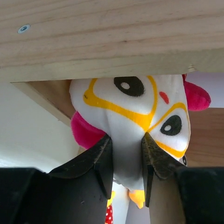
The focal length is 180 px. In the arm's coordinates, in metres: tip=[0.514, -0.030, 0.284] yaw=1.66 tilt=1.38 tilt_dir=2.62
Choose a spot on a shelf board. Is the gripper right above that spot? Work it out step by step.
Shelf board: pixel (124, 38)
Where the gripper would land: (128, 134)
Error right in the picture ≈ -0.063 m
Error up in the picture ≈ 0.049 m
Picture right, in the arm's axes = (cos(yaw), sin(yaw)) = (cos(1.66), sin(1.66)) = (-0.089, 0.996)
Picture up, in the arm's axes = (-sin(yaw), cos(yaw)) = (-0.996, -0.089)
Move = error right × picture right + error up × picture up = -0.063 × (-0.089, 0.996) + 0.049 × (-0.996, -0.089) = (-0.043, -0.067) m
Goal = tip + move = (0.514, -0.030) + (-0.043, -0.067) = (0.471, -0.097) m
Distance to move = √((-0.043)² + (-0.067)²) = 0.080 m
Lined up (within 0.02 m)? 0.080 ≥ 0.02, so no
